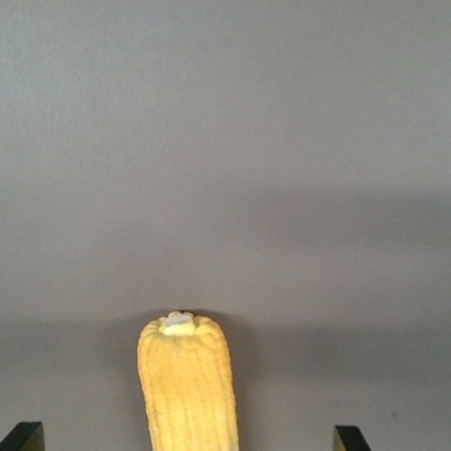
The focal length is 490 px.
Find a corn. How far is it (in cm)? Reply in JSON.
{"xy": [192, 436], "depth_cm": 26.2}
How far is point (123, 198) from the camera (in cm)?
27.6
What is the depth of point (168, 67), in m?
0.259
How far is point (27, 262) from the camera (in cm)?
28.7
